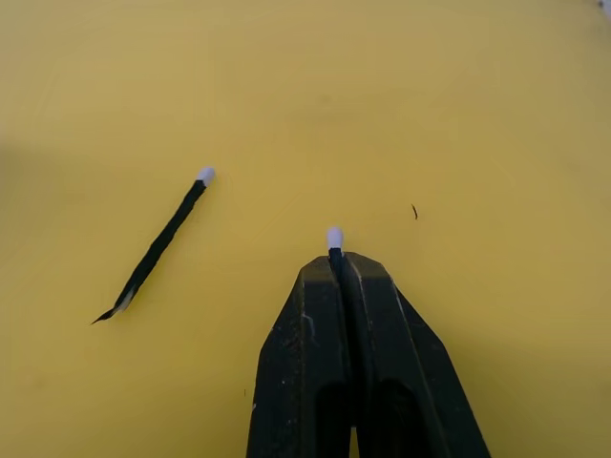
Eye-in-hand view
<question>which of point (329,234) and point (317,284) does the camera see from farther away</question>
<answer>point (329,234)</answer>
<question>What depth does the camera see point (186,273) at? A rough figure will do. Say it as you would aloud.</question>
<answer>eleven centimetres</answer>
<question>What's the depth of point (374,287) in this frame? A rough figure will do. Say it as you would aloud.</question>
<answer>eight centimetres</answer>
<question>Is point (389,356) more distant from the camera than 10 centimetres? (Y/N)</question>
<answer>N</answer>
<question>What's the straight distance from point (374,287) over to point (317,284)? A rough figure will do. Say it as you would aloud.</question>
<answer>one centimetre</answer>
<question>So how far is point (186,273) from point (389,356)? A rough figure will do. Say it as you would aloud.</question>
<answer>six centimetres</answer>
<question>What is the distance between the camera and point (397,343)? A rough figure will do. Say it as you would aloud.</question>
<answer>six centimetres</answer>
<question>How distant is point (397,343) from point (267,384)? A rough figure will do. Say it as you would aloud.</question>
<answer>two centimetres</answer>
